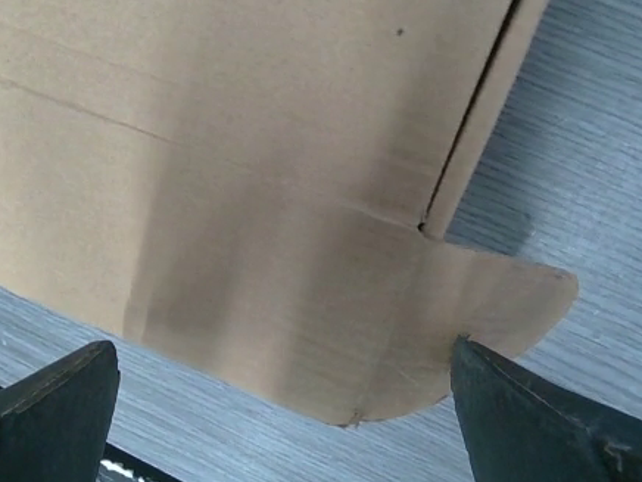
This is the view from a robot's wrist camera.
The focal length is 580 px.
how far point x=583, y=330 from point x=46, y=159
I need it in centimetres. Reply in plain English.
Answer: The actual distance between point x=583, y=330 and point x=46, y=159 is close to 17.0 cm.
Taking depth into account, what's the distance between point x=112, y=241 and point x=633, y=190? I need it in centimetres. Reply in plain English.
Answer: Point x=633, y=190 lies at a distance from point x=112, y=241 of about 15.0 cm.
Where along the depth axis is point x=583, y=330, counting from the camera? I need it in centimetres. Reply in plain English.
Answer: From the lens, point x=583, y=330 is about 19.3 cm away.
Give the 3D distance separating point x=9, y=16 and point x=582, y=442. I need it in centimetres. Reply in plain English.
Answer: A straight line from point x=9, y=16 to point x=582, y=442 would be 14.3 cm long.
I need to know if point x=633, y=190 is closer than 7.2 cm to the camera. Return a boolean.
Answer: false
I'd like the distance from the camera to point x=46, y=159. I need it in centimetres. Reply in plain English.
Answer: In this image, the depth of point x=46, y=159 is roughly 13.7 cm.
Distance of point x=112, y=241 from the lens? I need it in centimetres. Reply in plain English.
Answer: Point x=112, y=241 has a depth from the camera of 13.8 cm.
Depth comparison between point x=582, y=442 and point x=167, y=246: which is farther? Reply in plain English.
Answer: Between point x=582, y=442 and point x=167, y=246, the more distant from the lens is point x=167, y=246.
